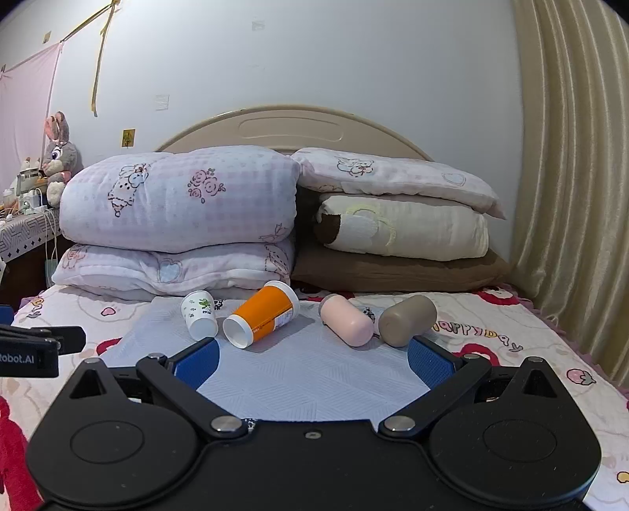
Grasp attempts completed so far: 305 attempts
Q: Does the taupe cup seen at (407, 319) fall at a range of less than 19 cm from the camera? Reply YES or NO.
A: NO.
Q: Give me the direct distance from the taupe cup seen at (407, 319) to the pink cup seen at (346, 319).
A: It's about 10.2 cm.
Q: Tell me how far into the scene the pink cup seen at (346, 319) sits, measured from the camera.
A: About 49.2 cm.
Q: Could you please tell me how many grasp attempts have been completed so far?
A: So far, 305 grasp attempts have been completed.
Q: What's the z-distance of pixel (502, 193) from the camera?
A: Looks like 115.4 cm.
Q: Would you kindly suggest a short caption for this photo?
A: Robot gripper facing cups on a bed
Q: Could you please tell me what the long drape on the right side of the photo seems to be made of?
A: Shiny, satin-like fabric
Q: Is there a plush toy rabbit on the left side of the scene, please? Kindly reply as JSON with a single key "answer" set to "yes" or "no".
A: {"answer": "yes"}
